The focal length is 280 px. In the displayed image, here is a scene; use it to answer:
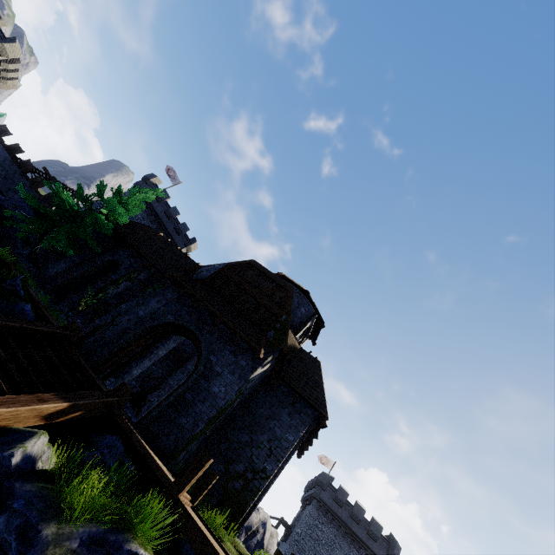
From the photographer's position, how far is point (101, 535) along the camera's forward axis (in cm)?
470

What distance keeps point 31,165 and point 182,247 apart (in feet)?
63.2

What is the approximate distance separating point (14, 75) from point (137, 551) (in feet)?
169

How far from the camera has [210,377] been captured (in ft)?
36.5

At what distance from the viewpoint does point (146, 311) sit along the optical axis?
42.0 ft

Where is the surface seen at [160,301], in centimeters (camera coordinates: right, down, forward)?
(-558, 114, 1327)

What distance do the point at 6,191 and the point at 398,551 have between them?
62.4 m

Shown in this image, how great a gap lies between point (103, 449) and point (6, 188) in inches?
1493

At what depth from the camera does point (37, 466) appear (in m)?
5.20

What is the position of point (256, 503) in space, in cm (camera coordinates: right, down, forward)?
(-87, 930, 1142)

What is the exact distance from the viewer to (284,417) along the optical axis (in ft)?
43.4

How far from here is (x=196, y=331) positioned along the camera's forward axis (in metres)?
12.1

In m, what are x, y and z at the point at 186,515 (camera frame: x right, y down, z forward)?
(-2.06, 5.41, 6.31)

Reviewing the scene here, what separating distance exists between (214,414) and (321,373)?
24.5 ft

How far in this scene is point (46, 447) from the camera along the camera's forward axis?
17.8ft

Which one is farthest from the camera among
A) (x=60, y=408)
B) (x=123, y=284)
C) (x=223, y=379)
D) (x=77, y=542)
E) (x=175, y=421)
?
(x=123, y=284)

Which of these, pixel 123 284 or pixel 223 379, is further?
pixel 123 284

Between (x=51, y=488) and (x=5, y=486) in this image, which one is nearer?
(x=5, y=486)

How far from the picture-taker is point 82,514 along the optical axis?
186 inches

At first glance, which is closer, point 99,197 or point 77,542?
point 77,542

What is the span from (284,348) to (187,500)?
6.15m

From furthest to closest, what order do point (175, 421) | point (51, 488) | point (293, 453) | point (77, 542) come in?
point (293, 453) > point (175, 421) > point (51, 488) > point (77, 542)

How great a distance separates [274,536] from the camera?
1720 centimetres
